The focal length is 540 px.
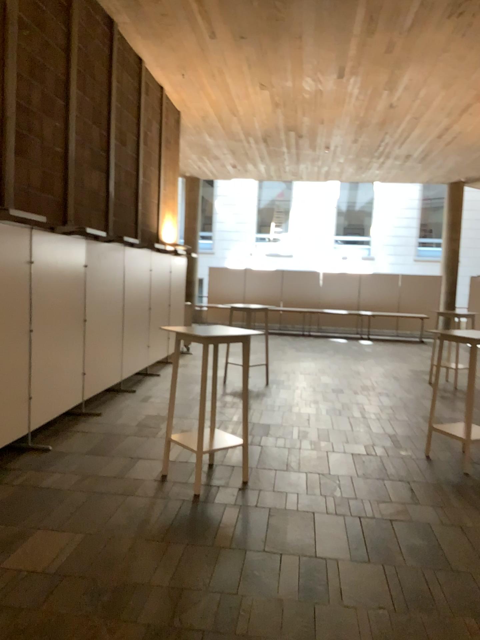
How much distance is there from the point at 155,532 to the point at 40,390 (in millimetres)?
2145

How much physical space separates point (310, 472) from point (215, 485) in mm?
856

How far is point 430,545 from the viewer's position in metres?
3.33

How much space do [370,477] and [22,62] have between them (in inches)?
181

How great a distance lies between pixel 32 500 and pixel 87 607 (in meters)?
1.31

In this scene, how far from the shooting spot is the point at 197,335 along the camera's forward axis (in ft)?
13.2

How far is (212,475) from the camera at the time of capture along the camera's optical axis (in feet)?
13.9

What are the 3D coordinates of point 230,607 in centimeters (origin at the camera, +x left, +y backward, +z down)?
(4, -258, 141)

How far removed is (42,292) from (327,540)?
3187 mm

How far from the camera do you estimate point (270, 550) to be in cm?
315

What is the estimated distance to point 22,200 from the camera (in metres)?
4.75

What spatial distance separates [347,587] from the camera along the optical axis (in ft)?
9.20

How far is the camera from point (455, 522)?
12.1 feet

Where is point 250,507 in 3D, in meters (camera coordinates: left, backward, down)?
(-0.08, -3.73, 1.35)

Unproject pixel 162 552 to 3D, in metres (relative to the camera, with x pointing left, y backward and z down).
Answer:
(0.43, -3.05, 1.36)

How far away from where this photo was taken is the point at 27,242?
181 inches

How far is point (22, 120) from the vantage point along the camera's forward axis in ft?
15.4
